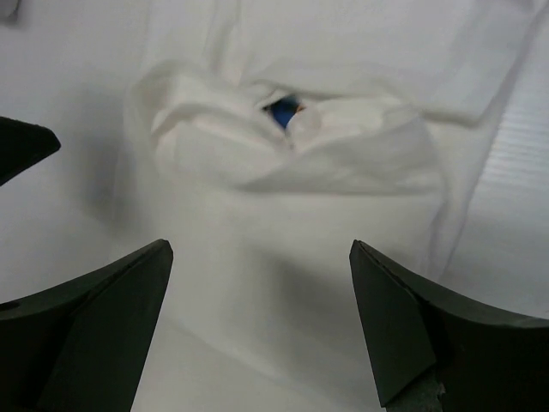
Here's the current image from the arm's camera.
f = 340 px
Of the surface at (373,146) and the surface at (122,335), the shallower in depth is the surface at (122,335).
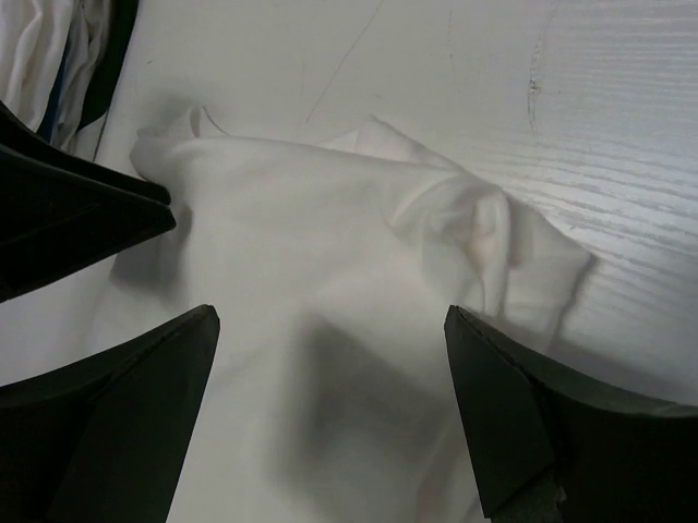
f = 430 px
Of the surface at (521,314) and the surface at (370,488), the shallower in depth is the surface at (521,314).
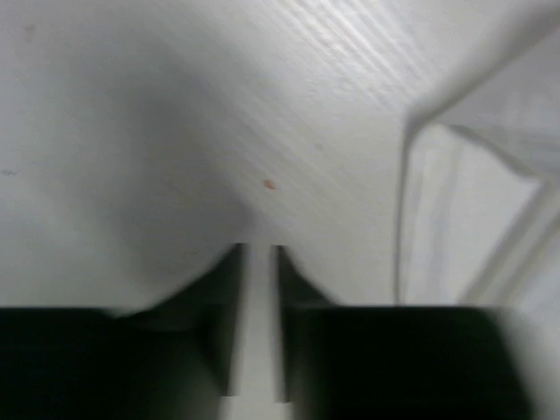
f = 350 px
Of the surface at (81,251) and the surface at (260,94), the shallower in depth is the surface at (260,94).
